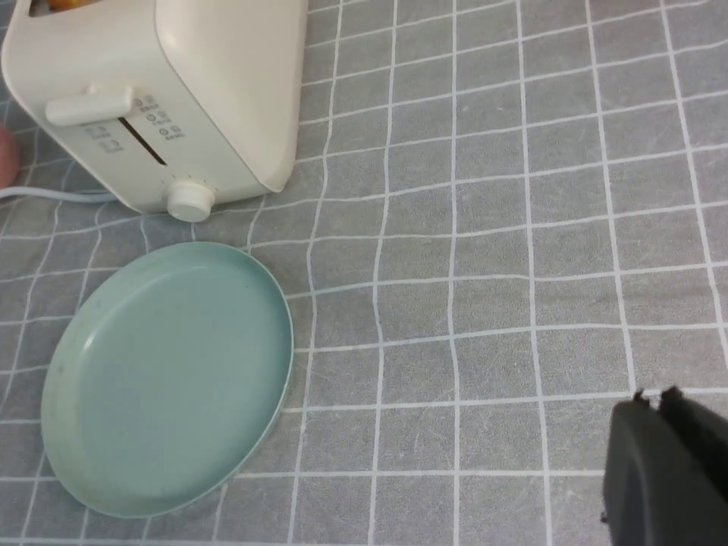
[request] Which of point (299,86) and point (520,328) is the camera farther from? Reply in plain English.
[reply] It would be point (299,86).
[request] what depth is point (454,114) at
Reply in plain English.
[reply] It's about 19.2 inches away.
[request] Is it point (580,450) or point (220,176) that's closer to the camera? Reply in plain English.
[reply] Point (580,450) is the nearer one.
[request] Checking: how far is point (220,176) from point (520,328)? Reply in plain English.
[reply] I get 8.6 inches.
[request] Can you tell how far point (725,310) is from the camera? Reply in plain English.
[reply] Its depth is about 14.3 inches.
[request] Tell me the distance from the camera to point (224,103). Reply in plain English.
[reply] Maybe 16.3 inches.
